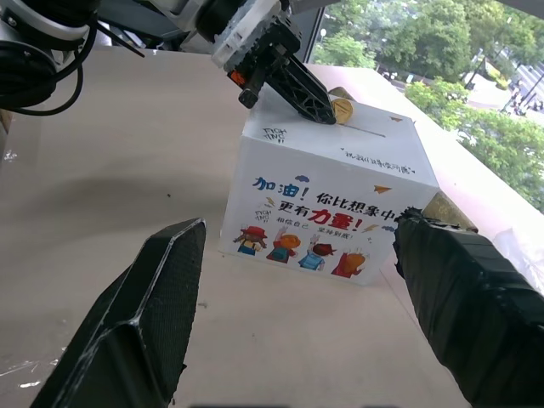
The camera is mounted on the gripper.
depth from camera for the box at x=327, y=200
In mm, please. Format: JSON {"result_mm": 307}
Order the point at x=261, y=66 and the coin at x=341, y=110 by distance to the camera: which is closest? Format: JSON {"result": "point at x=261, y=66"}
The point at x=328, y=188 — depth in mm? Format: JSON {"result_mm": 299}
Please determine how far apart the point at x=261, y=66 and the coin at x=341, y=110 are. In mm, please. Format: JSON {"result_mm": 95}
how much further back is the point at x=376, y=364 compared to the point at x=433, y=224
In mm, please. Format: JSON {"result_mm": 233}
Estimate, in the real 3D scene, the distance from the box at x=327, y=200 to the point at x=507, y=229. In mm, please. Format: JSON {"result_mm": 382}
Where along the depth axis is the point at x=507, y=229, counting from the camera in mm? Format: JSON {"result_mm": 513}
